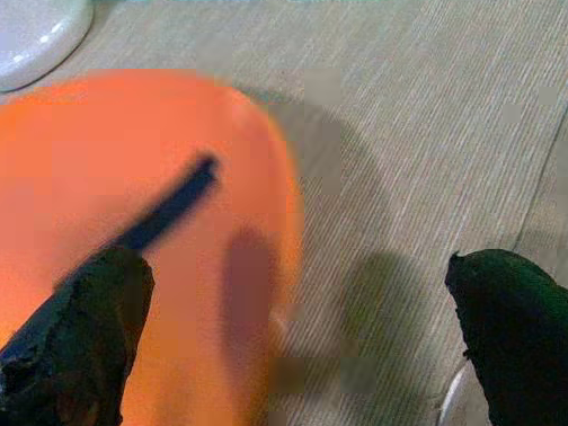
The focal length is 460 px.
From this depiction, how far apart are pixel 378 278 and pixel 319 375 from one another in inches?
1.31

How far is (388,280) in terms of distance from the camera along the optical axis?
0.447 ft

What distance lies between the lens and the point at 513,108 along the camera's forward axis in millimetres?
156

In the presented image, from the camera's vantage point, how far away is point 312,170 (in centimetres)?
16.9

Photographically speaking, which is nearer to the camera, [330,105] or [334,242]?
[334,242]

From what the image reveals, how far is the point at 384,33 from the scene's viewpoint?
0.20 metres

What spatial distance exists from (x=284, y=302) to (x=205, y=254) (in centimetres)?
4.1

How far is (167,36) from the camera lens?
0.26 metres

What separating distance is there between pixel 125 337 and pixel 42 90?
7.25 inches

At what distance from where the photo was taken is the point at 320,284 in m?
0.14

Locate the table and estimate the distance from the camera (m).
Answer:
(450, 106), 0.165 m

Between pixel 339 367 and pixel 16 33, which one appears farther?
pixel 16 33

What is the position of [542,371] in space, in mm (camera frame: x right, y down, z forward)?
(40, 25, 72)

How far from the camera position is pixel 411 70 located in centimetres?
18.1

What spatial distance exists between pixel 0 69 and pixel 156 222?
187mm

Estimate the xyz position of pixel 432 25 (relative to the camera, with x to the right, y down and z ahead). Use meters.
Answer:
(0.060, -0.076, 0.189)

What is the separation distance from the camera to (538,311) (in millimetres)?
74

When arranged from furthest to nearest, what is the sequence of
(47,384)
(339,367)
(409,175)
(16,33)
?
(16,33) > (409,175) > (339,367) > (47,384)
